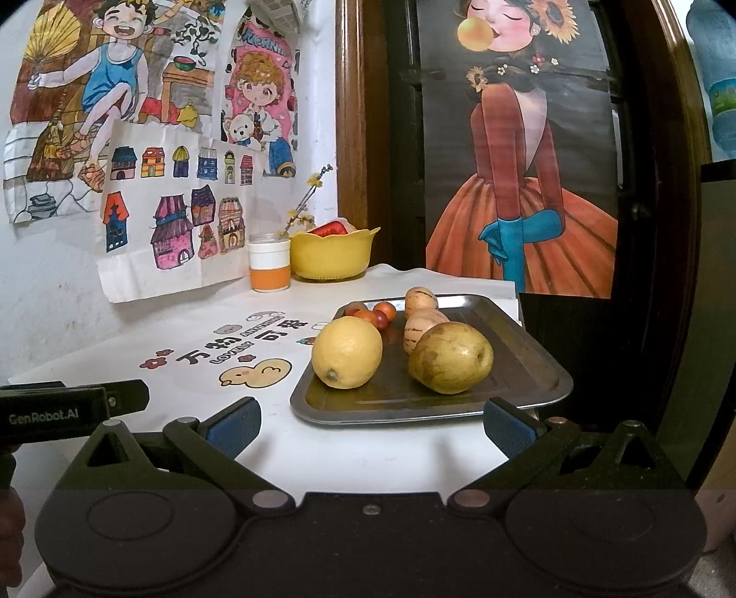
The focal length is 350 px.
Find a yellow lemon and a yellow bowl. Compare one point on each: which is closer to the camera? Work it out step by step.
Yellow lemon: at (347, 352), depth ≈ 24.8 cm
Yellow bowl: at (331, 255), depth ≈ 65.1 cm
Depths: 24.8 < 65.1
Closer to the camera: yellow lemon
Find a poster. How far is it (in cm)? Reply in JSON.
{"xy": [519, 184], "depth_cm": 86.1}
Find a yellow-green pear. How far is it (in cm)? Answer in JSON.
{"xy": [450, 358], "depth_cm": 21.7}
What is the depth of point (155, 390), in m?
0.254
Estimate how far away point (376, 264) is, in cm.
89.9
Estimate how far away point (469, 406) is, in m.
0.204
